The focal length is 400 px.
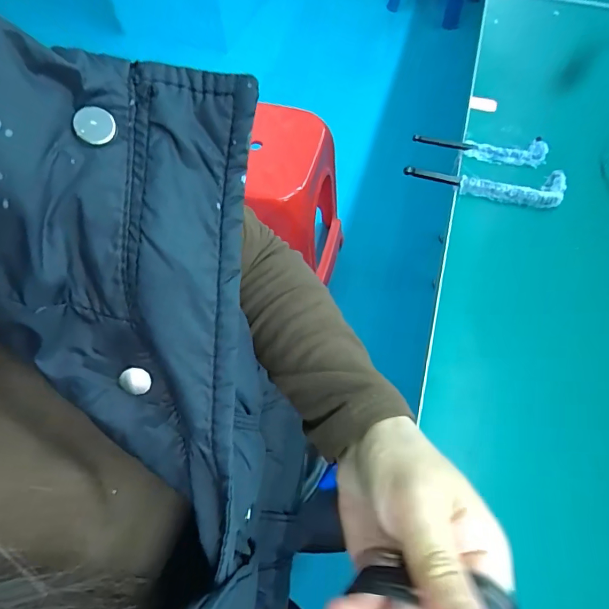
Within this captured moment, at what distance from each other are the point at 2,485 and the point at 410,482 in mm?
163

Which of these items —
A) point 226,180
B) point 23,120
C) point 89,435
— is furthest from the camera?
point 89,435

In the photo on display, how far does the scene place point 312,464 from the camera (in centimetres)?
48.7

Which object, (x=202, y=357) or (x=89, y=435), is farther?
(x=89, y=435)

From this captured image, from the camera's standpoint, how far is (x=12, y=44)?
0.327ft

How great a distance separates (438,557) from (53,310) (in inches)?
6.81

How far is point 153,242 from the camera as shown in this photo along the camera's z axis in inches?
4.47

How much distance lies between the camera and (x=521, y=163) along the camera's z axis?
49.9 cm

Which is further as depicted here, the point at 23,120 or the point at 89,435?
the point at 89,435

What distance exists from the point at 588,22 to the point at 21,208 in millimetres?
926

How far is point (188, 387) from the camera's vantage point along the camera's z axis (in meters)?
0.124

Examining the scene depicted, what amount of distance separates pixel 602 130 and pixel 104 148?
0.937 metres

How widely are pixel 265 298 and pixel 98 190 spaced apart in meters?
0.202

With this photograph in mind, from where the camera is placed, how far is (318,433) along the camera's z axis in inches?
9.94

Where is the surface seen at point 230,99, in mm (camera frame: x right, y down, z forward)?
(-22, -62, 121)

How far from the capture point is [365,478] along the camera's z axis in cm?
20.9

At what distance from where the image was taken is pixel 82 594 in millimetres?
157

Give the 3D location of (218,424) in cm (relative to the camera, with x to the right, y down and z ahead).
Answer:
(-2.8, 3.8, 12.9)

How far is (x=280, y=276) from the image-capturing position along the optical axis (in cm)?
31.9

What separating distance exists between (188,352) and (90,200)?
0.168 ft

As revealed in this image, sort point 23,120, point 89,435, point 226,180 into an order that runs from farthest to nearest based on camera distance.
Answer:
point 89,435 > point 226,180 > point 23,120

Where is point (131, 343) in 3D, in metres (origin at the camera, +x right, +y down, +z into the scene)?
(-0.056, 0.013, 0.131)
